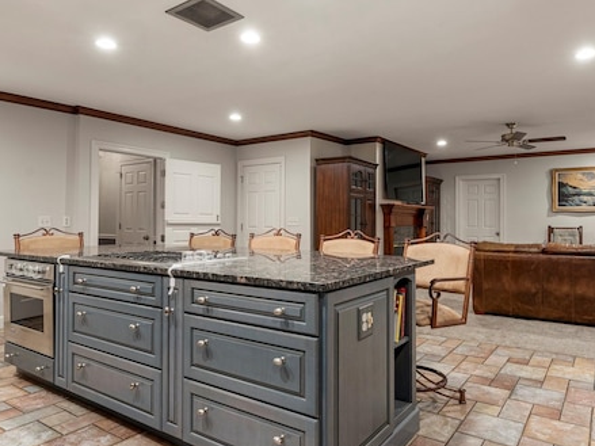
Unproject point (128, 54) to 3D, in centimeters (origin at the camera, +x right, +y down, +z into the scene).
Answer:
(-129, -129, 339)

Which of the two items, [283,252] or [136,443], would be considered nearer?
[136,443]

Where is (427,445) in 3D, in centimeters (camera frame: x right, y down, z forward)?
(64, 108, 209)

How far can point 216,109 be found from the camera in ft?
16.4

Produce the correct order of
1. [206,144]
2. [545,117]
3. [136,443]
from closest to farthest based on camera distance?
[136,443]
[545,117]
[206,144]

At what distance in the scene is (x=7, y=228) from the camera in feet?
15.0

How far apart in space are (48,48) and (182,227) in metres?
3.16

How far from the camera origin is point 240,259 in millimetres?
2441

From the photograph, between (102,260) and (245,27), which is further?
(245,27)

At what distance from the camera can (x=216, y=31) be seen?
291cm

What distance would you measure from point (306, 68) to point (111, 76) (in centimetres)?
175

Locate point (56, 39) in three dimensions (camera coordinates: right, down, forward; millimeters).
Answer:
(-1680, -1284, 3115)

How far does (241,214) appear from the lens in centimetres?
692

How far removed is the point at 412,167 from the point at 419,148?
366 mm

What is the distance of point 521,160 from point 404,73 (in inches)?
220

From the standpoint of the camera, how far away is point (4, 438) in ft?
7.52

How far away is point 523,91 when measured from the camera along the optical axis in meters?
4.04

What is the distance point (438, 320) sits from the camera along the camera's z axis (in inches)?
95.0

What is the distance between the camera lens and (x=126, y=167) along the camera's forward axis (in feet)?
21.9

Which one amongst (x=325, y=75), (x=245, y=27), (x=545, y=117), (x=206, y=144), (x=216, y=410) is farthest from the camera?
(x=206, y=144)

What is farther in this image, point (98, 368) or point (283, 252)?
point (283, 252)

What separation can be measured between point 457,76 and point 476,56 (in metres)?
0.48

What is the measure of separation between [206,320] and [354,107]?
3.54 metres
